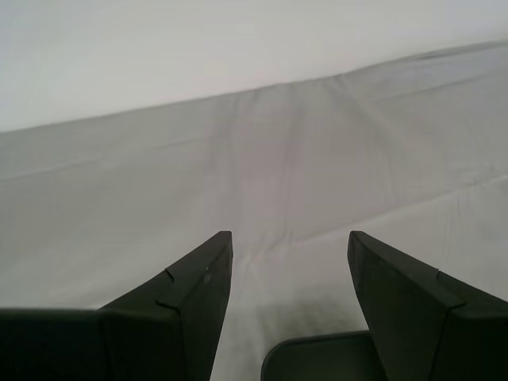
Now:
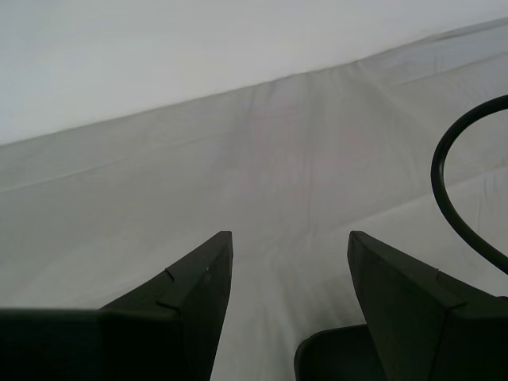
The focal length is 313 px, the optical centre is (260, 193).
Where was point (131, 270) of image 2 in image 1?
[101, 272]
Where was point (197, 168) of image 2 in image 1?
[175, 172]
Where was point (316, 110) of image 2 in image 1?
[298, 120]
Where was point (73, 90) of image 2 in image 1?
[51, 85]
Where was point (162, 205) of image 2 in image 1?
[137, 207]
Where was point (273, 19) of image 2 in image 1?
[258, 28]
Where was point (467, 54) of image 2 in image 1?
[446, 75]
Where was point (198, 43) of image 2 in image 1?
[182, 47]
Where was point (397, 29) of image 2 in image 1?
[380, 46]
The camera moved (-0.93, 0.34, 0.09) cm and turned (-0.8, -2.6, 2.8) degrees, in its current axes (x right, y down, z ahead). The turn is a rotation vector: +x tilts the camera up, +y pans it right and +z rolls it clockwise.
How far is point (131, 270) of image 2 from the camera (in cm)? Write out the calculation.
Same point in image 1: (101, 272)
Lens distortion: small
Without the rotation = (101, 272) rotated by (0.8, 2.6, -2.8) degrees = (123, 273)
Disparity in x = 123 - 131 = -8 px, too small to triangulate
Depth ~ 30.7 cm
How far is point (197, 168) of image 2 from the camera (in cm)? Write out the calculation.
Same point in image 1: (175, 172)
Lens distortion: small
Without the rotation = (175, 172) rotated by (0.8, 2.6, -2.8) degrees = (189, 172)
Disparity in x = 189 - 197 = -8 px, too small to triangulate
Depth ~ 35.1 cm
